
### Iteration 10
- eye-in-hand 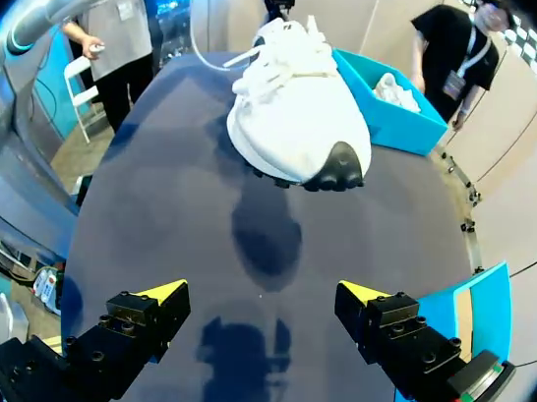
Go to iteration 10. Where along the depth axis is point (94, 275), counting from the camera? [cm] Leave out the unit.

25.8


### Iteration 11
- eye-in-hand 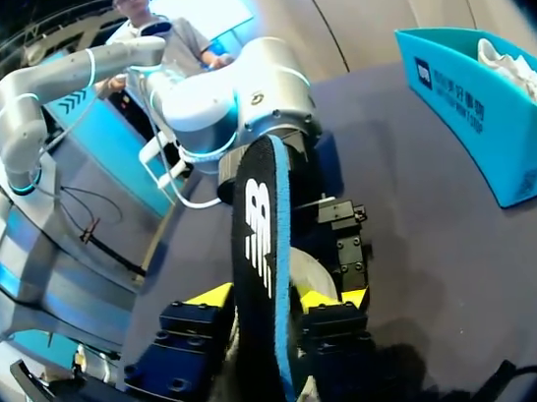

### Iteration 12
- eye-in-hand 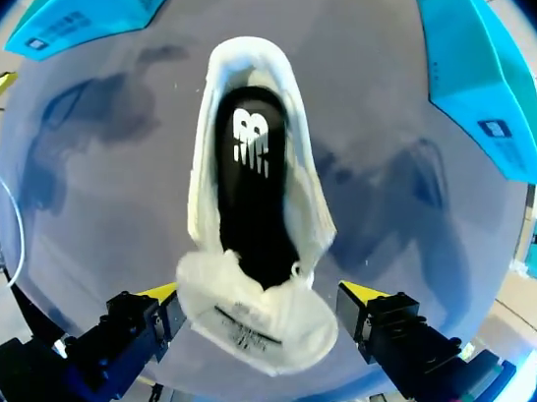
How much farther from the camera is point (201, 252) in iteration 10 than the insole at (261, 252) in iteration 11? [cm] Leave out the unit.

22.4


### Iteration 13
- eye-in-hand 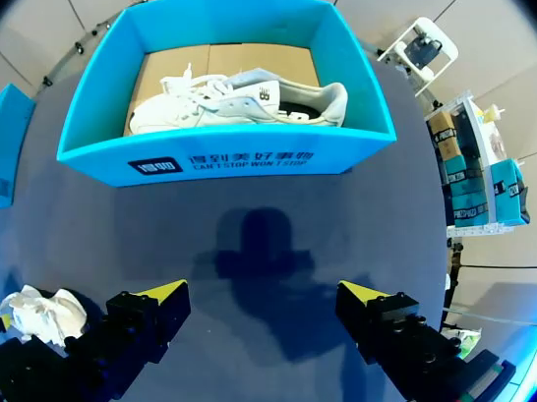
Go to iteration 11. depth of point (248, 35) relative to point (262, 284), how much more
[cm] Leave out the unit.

122.3

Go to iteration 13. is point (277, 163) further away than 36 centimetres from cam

Nope

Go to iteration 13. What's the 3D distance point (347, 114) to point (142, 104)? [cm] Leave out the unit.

29.6

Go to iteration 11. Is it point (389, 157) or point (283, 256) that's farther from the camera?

point (389, 157)

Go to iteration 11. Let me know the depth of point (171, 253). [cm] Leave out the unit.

39.0

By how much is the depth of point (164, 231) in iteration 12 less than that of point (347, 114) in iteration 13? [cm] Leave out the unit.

5.4

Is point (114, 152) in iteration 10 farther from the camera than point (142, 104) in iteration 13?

Yep

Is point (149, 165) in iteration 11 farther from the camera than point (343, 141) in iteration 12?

Yep

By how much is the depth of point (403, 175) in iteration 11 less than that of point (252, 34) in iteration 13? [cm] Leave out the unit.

7.8

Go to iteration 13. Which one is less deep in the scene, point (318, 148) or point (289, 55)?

point (318, 148)

